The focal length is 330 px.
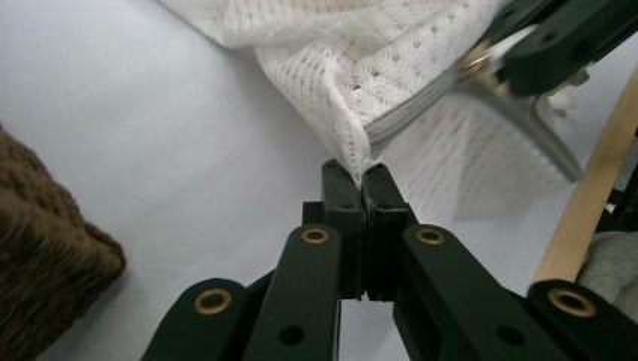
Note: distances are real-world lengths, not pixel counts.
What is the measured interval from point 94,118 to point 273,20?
0.337 ft

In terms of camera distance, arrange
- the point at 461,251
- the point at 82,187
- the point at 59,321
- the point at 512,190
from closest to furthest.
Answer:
the point at 461,251
the point at 59,321
the point at 82,187
the point at 512,190

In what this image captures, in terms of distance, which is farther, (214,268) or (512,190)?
(512,190)

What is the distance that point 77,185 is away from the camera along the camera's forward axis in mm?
147

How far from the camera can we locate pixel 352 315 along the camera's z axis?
0.157m

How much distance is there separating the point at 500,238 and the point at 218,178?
0.559 ft

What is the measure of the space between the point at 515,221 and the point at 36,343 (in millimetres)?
245

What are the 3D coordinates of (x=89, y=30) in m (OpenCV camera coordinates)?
(-0.126, -0.083, 0.179)

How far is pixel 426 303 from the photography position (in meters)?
0.062

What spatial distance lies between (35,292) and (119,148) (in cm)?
8.5

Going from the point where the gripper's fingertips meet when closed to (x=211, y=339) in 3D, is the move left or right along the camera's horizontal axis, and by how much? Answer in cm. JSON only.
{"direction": "left", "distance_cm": 2.7}

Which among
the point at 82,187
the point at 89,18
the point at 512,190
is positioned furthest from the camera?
the point at 512,190

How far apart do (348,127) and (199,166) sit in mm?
102

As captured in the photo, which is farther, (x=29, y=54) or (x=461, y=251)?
(x=29, y=54)

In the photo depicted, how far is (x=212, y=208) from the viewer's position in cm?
15.9

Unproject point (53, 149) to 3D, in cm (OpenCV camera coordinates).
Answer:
(-12.3, -1.4, 15.0)

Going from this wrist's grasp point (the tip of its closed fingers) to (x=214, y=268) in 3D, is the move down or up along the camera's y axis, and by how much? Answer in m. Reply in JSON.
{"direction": "down", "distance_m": 0.034}

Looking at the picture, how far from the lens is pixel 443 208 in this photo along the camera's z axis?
7.75 inches

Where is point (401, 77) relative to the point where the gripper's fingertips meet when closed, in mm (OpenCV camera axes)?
(18, -42, 0)

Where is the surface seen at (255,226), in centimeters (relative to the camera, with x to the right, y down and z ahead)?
(-3.1, 2.3, 16.1)

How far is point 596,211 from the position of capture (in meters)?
0.239

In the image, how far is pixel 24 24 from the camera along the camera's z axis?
0.171 metres

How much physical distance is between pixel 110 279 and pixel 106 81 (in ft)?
0.345

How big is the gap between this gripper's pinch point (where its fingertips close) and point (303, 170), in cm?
7.1

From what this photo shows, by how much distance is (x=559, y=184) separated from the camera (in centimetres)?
22.6

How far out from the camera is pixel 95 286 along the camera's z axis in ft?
0.393

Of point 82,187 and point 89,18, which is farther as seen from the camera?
point 89,18
